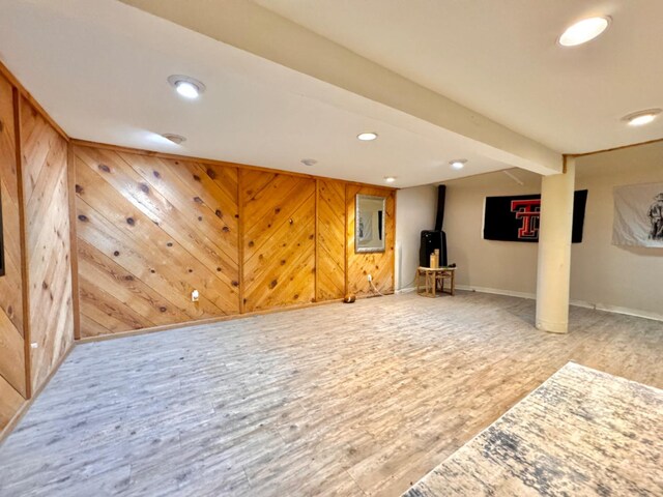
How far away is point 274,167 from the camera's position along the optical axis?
153 inches

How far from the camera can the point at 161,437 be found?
1.59 meters

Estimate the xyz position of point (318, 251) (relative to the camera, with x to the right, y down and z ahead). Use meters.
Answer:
(-0.22, 0.04, 4.61)

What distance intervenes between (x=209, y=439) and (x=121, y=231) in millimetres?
2563

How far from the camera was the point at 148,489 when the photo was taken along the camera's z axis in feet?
4.13

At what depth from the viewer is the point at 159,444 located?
5.02 ft

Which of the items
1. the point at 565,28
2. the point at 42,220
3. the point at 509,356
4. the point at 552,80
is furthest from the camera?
the point at 509,356

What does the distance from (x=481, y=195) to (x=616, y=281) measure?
2595 millimetres

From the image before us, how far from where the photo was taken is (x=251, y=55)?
117cm

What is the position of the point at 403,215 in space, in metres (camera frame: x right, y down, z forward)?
(1.49, -0.68, 5.73)

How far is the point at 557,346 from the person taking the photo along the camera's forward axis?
2914mm

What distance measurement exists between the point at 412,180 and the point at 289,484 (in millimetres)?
4421

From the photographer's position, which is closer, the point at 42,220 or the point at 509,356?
the point at 42,220

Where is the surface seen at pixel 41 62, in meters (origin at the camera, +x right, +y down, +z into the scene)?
(-1.62, -1.04, 1.55)

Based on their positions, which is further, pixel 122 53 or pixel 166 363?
pixel 166 363

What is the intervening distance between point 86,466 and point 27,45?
215 cm

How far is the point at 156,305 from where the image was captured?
10.8ft

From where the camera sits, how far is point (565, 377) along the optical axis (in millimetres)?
1371

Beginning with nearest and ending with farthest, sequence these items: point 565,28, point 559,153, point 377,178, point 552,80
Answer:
point 565,28, point 552,80, point 559,153, point 377,178

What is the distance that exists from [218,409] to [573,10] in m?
2.81

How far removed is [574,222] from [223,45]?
19.0ft

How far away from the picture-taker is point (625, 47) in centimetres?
137

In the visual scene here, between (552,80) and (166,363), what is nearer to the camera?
(552,80)
